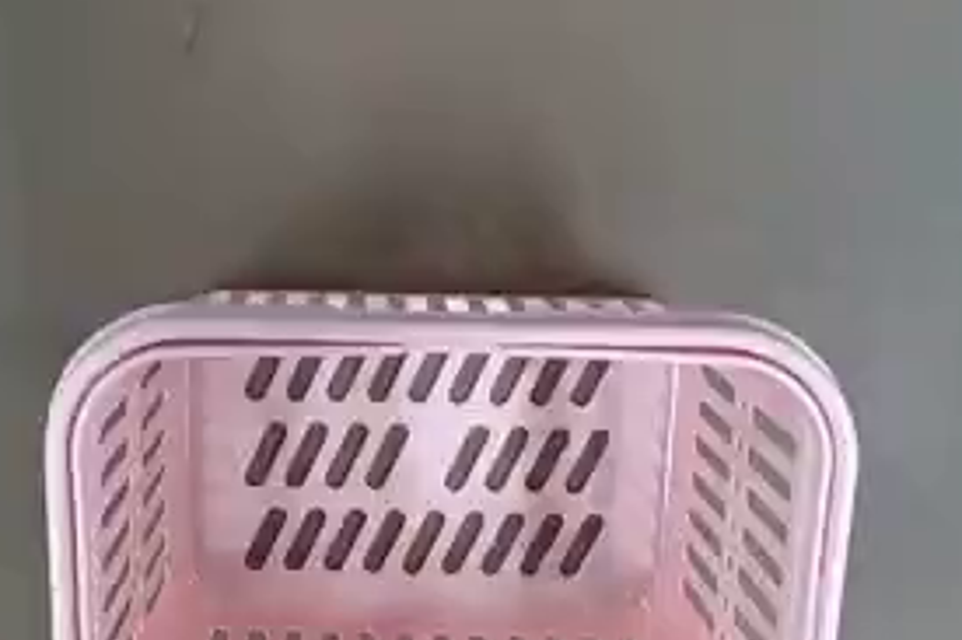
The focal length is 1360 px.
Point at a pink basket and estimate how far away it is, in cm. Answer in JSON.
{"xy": [425, 568], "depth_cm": 63.0}
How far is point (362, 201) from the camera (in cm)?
59.1
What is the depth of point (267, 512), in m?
0.626
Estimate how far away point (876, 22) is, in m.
0.568
